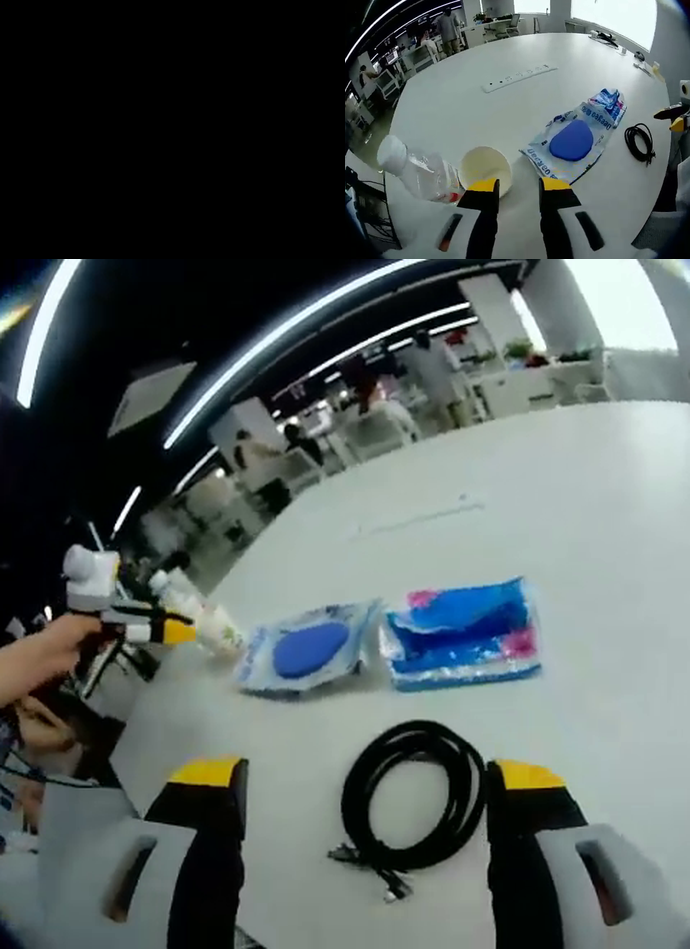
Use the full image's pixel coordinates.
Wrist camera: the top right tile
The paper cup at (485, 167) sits 18.5 centimetres from the camera.
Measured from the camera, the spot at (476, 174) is 17.8 centimetres away.
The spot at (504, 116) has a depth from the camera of 29.5 centimetres.
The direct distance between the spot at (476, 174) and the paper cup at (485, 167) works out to 1.8 centimetres.
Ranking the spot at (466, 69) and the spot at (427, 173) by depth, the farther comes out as the spot at (466, 69).
